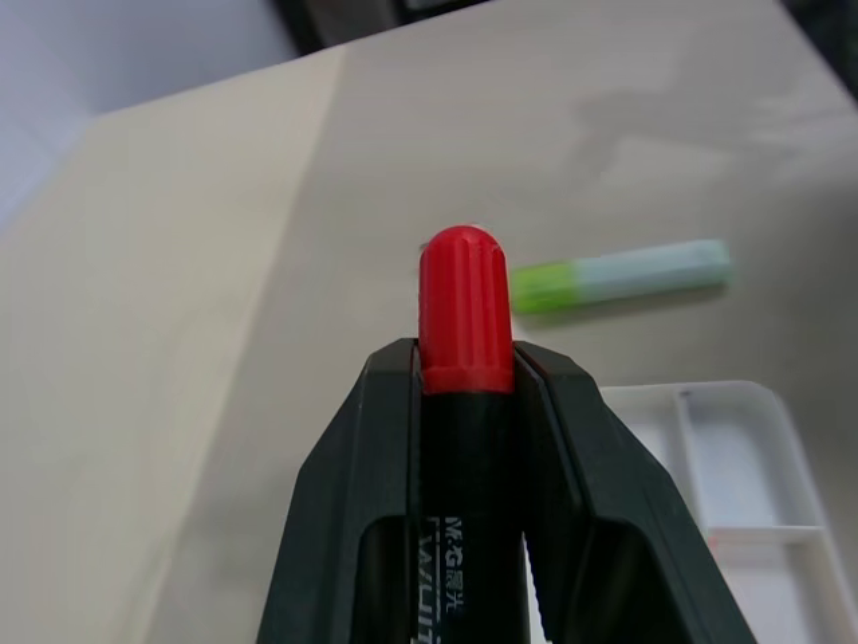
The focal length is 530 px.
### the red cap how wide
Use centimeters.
1.6 centimeters

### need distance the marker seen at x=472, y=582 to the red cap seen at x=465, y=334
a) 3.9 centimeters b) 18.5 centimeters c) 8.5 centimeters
a

